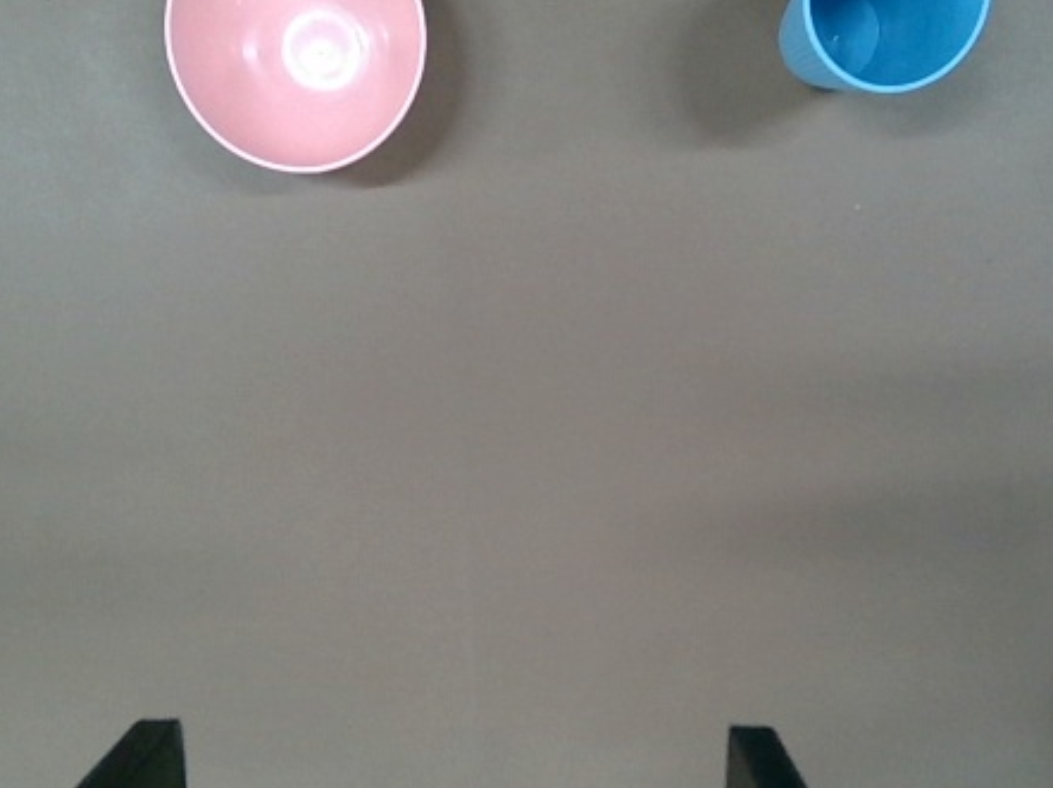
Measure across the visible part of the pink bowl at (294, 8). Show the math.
True size ~ 13.5 cm
Opposite edges: (165, 33), (425, 33)
Size in pixels = 425 - 165 = 260 px
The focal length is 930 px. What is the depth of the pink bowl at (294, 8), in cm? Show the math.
Depth = focal length * true size / size in pixels = 930 * 13.5 / 260 = 48.3 cm
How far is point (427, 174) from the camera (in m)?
0.534
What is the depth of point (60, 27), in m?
0.523
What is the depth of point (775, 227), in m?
0.533
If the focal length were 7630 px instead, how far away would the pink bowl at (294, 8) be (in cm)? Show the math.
Depth = focal length * true size / size in pixels = 7630 * 13.5 / 260 = 396.2 cm
